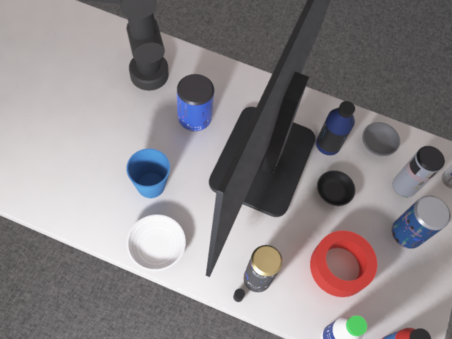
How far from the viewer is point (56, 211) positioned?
3.292ft

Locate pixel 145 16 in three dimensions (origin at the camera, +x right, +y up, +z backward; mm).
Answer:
(-145, 276, -935)

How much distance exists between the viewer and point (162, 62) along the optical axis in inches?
44.43

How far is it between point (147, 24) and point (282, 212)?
1.460 ft

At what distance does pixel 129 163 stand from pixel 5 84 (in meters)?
0.37

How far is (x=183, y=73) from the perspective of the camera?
3.815ft

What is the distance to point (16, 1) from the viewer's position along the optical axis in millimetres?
1218

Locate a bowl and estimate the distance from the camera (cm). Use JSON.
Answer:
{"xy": [155, 243], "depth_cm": 98.5}

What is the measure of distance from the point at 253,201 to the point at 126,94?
36.8 centimetres

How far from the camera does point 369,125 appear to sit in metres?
1.11

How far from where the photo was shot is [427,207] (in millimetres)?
925

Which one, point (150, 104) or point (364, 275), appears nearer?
point (364, 275)

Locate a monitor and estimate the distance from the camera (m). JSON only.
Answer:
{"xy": [295, 154], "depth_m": 1.082}

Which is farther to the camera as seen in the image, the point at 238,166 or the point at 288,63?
the point at 288,63

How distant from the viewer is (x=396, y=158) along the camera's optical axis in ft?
3.63

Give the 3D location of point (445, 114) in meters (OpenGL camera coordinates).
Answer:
(0.905, 0.225, -2.127)

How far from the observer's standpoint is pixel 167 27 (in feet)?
7.29

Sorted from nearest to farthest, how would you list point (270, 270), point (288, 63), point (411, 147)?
1. point (288, 63)
2. point (270, 270)
3. point (411, 147)

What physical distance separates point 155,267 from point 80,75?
1.549 ft
